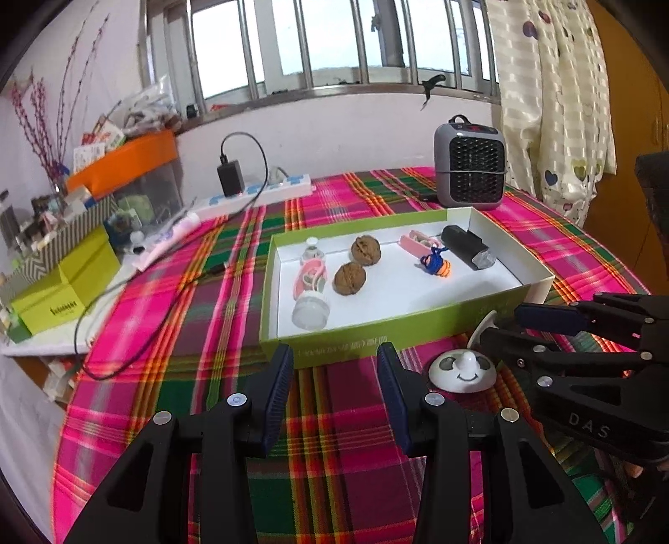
which is nearer, point (x=285, y=468) or point (x=431, y=219)
point (x=285, y=468)
What's the z-distance of point (x=435, y=157) from the camera in mm?
319
Which is nearest the camera out of point (x=133, y=146) and point (x=236, y=369)?
point (x=236, y=369)
